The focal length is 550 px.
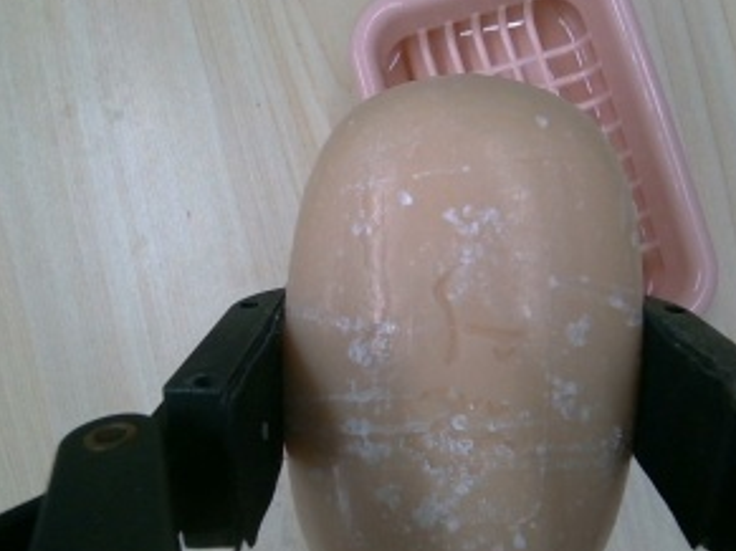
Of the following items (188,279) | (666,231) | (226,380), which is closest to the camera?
(226,380)

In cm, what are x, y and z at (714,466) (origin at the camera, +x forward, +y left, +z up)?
(6.6, -4.4, -2.4)

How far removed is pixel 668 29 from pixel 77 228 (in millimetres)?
220

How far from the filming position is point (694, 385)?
0.07 m

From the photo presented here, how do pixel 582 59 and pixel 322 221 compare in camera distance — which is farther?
pixel 582 59

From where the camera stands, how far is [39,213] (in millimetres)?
200

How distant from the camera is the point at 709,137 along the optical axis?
186 mm

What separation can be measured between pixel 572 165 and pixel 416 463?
4.6 cm

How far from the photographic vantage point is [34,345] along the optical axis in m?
0.20

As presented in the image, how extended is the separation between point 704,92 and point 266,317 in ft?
0.60

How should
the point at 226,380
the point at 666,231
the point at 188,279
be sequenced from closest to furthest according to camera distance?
the point at 226,380
the point at 666,231
the point at 188,279

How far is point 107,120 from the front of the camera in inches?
7.90

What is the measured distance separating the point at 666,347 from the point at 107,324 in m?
0.18

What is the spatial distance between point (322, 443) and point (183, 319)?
0.13 meters

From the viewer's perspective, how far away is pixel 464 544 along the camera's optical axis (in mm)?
70

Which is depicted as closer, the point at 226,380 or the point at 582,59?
the point at 226,380

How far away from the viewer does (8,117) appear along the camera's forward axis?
20.3 cm

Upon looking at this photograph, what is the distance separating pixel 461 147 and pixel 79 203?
17.0cm

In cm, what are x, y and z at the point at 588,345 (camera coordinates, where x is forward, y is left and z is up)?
(7.3, -3.0, -0.9)

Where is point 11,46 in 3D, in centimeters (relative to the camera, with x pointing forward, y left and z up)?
(20.5, 12.8, 8.2)

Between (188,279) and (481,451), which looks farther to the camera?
(188,279)

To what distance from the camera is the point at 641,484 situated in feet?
0.59

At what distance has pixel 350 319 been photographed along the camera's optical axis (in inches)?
2.94
